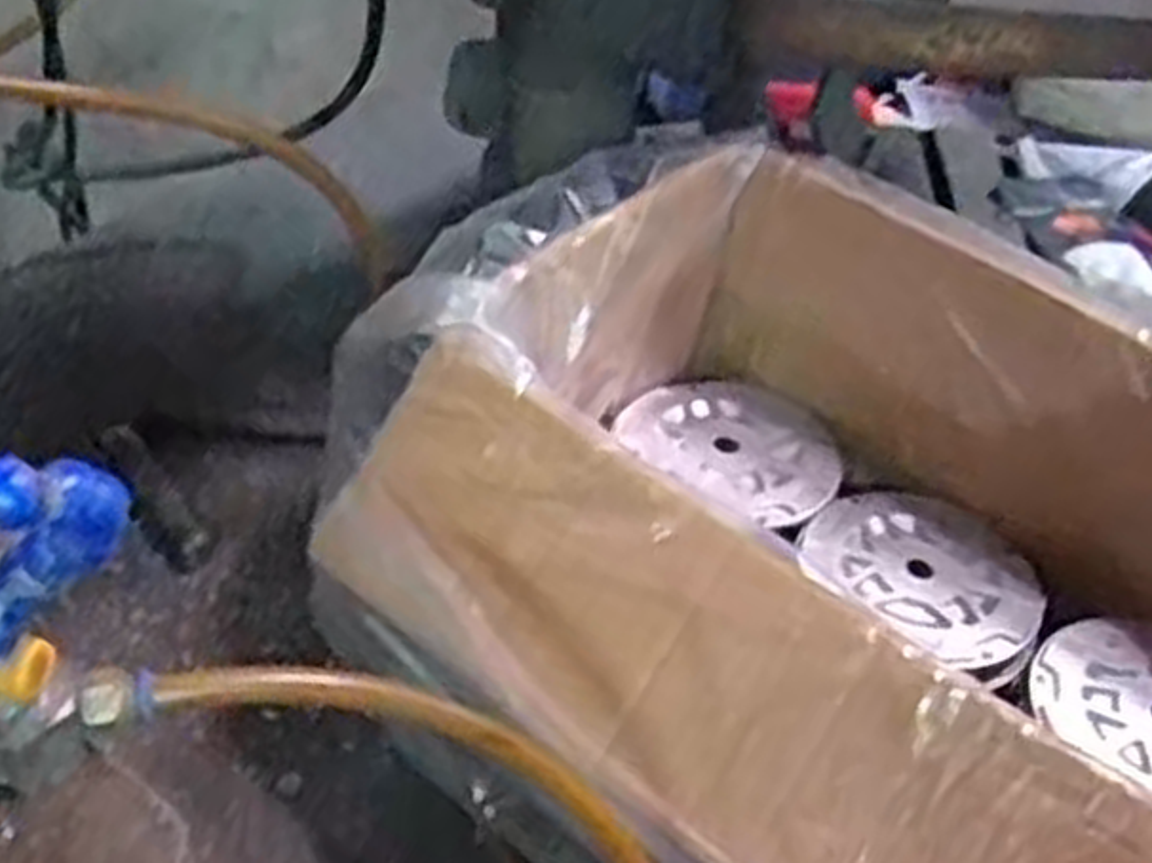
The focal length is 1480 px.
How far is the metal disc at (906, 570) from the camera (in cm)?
83.5
